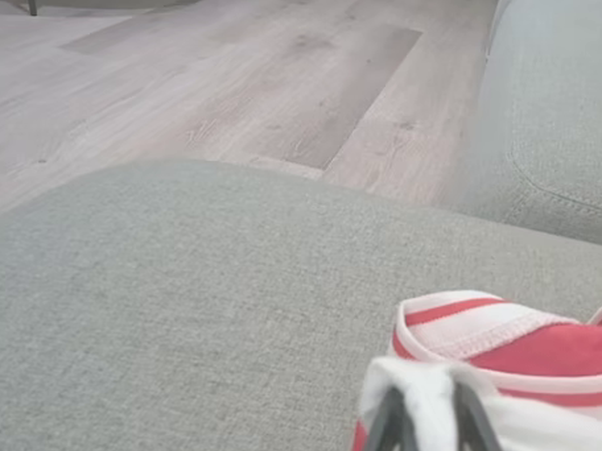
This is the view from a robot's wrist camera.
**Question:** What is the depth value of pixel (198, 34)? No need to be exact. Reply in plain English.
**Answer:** The camera is separated from pixel (198, 34) by 191 centimetres.

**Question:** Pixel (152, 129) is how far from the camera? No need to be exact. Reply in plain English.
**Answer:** Pixel (152, 129) lies at roughly 135 centimetres from the camera.

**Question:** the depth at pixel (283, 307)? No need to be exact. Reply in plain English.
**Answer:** In camera coordinates, pixel (283, 307) has a depth of 27 centimetres.

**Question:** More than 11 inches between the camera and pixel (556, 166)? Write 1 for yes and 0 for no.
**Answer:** 1

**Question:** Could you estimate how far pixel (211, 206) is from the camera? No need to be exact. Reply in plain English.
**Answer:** In camera coordinates, pixel (211, 206) has a depth of 37 centimetres.

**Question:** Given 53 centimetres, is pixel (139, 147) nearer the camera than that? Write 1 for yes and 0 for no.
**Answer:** 0

